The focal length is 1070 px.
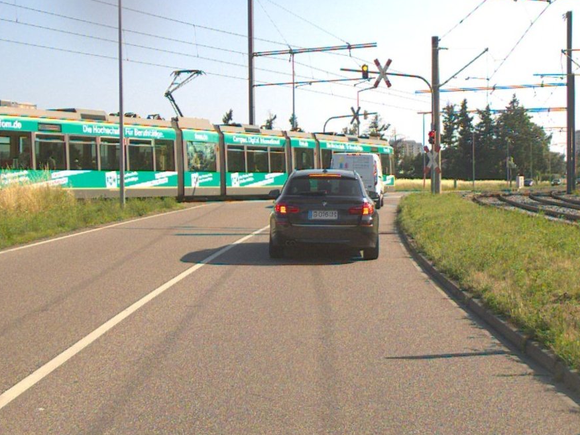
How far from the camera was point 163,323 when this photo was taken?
10.6 metres

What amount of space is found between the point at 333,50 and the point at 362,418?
50.2m

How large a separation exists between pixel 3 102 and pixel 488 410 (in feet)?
107

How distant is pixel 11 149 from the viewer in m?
36.0

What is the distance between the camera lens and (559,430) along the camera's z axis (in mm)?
6261

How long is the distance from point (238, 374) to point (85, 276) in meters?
7.28

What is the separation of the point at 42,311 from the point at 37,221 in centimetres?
1245

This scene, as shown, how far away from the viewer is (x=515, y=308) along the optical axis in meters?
10.5

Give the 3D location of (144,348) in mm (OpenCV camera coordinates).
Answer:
(-1223, 1052, 9069)

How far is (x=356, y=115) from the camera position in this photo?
77.6 metres

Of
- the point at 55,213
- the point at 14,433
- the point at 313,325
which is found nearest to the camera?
the point at 14,433

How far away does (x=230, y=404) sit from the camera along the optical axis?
704 cm

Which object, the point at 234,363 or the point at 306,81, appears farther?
the point at 306,81

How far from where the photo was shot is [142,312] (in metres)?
11.2

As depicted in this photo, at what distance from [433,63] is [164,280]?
38.7 metres

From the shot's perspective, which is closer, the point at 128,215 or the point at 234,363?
the point at 234,363

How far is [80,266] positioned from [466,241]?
6.34 meters

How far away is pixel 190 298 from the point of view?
12.6 meters

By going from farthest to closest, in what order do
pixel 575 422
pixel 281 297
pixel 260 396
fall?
pixel 281 297 > pixel 260 396 > pixel 575 422

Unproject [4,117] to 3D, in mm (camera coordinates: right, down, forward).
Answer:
(-9559, -3204, 35859)

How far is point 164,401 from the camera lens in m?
7.01

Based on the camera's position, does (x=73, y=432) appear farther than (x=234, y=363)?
No

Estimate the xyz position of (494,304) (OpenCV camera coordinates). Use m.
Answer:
(2.16, 0.88, 11.34)
